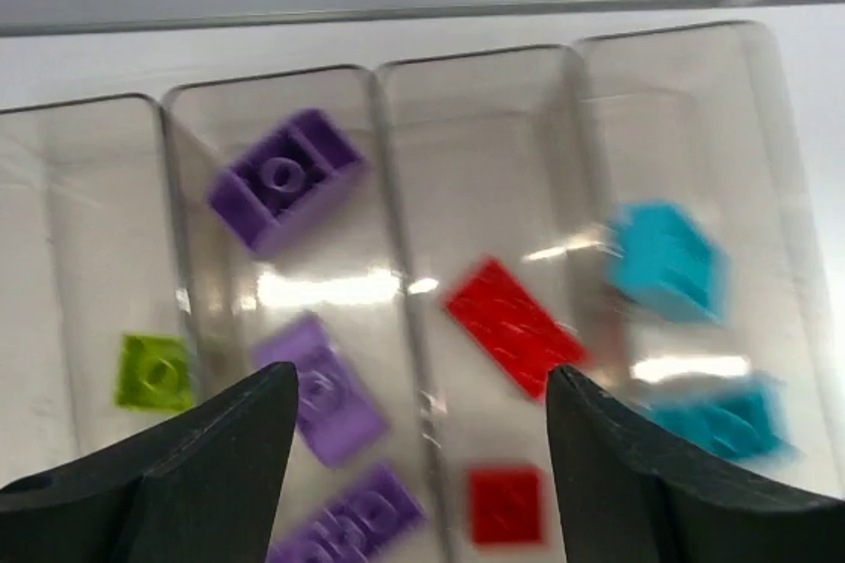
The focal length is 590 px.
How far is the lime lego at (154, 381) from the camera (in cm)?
24.4
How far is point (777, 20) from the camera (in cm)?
29.6
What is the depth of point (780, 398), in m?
0.28
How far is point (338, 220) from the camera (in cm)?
27.4
